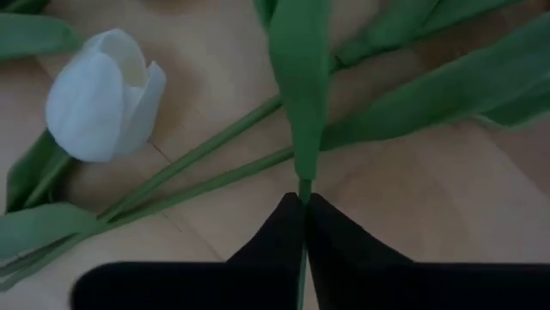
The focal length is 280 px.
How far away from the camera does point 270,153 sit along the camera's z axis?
11.3 centimetres

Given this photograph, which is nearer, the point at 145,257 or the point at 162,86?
the point at 162,86

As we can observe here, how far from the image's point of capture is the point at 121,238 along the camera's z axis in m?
0.134

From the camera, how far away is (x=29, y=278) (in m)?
0.149

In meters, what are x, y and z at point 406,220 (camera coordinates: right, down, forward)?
(0.053, 0.026, 0.114)

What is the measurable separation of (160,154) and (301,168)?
6.1cm

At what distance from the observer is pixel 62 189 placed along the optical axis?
129 mm

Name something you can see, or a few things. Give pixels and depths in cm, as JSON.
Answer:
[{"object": "thin green stem", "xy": [302, 194], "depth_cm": 10.5}]

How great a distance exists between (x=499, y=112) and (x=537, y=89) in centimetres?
1.1

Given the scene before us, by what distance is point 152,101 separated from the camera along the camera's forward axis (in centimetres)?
9.6

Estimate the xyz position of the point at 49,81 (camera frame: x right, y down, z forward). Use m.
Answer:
(-0.096, -0.031, 0.116)

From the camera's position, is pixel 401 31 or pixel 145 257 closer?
pixel 401 31

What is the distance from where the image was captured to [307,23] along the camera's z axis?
3.49 inches

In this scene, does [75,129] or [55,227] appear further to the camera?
[55,227]

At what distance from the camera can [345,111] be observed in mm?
104

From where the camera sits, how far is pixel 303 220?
85mm

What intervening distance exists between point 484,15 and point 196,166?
118 millimetres

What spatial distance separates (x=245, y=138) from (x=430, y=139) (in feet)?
0.232
